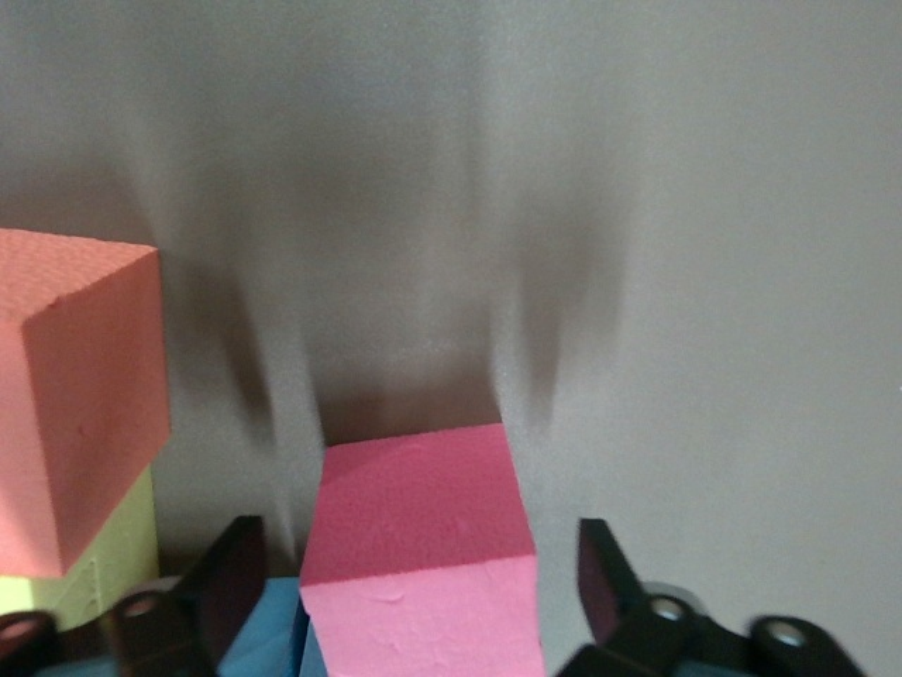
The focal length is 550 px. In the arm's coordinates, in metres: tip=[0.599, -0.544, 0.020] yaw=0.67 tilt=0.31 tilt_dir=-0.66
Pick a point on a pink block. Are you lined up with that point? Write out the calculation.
Pink block: pixel (417, 574)
Spot straight below the gripper: (421, 551)
Error right in the picture ~ 0.000 m
Error up in the picture ~ 0.023 m, ignoring height (the point only appears below the landing spot because of the viewpoint)
Picture right, in the arm's axes = (cos(yaw), sin(yaw)) = (cos(0.67), sin(0.67)) = (0.784, 0.621)
Picture up, in the arm's axes = (-sin(yaw), cos(yaw)) = (-0.621, 0.784)
Move = error right * picture right + error up * picture up = 0.000 * (0.784, 0.621) + 0.023 * (-0.621, 0.784) = (-0.014, 0.018) m
Goal = tip + move = (0.599, -0.544) + (-0.014, 0.018) = (0.585, -0.526) m
Length of the move = sqrt((-0.014)**2 + 0.018**2) = 0.023 m
Lined up (within 0.02 m)? 0.023 >= 0.02, so no
